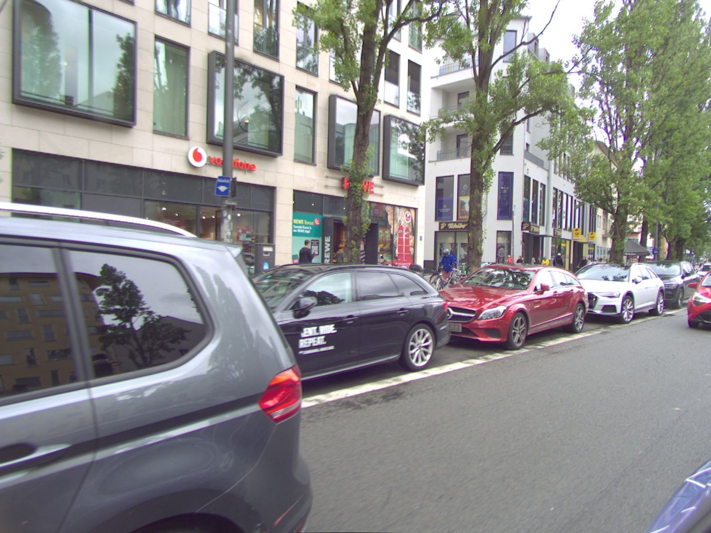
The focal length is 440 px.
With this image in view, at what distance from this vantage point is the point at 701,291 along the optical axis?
10.8 metres

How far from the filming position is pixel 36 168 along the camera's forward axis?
40.7ft

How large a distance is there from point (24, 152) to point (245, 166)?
6.94 meters

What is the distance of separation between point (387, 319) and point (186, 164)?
12389mm

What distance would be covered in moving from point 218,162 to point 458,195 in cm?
2321

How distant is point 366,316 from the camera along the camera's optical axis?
537cm

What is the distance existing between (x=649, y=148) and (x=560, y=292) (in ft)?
100

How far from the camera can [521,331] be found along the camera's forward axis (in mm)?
7761

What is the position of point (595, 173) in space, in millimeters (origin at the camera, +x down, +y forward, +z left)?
(-5363, 26811, -14423)

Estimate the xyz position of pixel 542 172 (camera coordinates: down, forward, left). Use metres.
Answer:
(-7.59, 37.32, -15.70)

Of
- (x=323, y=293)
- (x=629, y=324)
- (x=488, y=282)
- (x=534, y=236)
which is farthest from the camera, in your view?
(x=534, y=236)

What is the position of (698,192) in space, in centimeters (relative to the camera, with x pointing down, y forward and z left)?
(-535, 3342, -2557)

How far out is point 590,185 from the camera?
28.8m

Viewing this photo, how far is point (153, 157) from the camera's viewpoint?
14519 mm

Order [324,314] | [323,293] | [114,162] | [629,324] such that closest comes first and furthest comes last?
[324,314]
[323,293]
[629,324]
[114,162]

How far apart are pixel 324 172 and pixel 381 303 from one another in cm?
1481

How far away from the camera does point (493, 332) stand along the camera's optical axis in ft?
24.3

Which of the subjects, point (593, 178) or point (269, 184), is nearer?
point (269, 184)

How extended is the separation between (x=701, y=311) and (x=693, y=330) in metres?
0.71

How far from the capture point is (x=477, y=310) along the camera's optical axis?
7.45 m

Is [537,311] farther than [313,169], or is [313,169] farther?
[313,169]

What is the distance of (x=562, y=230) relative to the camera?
136 feet

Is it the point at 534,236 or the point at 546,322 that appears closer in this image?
the point at 546,322
